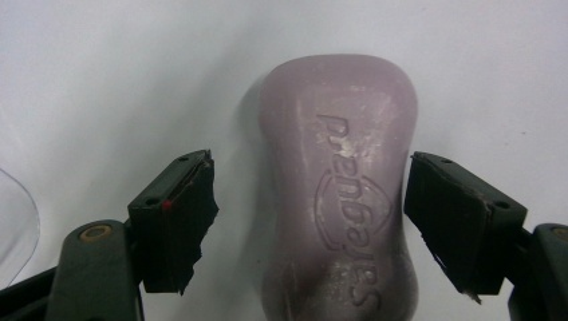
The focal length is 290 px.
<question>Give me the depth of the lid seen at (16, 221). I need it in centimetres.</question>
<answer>11.2</answer>
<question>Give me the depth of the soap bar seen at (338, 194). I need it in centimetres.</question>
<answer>8.2</answer>
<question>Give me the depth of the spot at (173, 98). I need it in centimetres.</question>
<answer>11.1</answer>
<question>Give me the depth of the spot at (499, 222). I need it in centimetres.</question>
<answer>6.2</answer>
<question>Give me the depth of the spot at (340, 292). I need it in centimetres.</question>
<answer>8.2</answer>
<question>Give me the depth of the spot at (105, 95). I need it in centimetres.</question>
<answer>11.1</answer>
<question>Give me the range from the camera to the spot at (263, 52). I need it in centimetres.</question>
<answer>11.1</answer>
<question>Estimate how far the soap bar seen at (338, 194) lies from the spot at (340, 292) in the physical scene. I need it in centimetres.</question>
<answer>2.8</answer>
